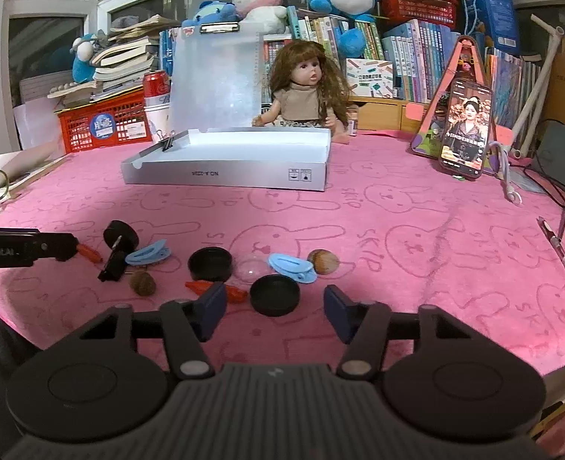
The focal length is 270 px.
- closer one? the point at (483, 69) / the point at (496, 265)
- The point at (496, 265).
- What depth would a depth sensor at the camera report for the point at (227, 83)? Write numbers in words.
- Twenty-three inches.
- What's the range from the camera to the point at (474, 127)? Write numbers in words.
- Fourteen inches.
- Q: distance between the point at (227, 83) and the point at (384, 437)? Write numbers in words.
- Twenty-seven inches.
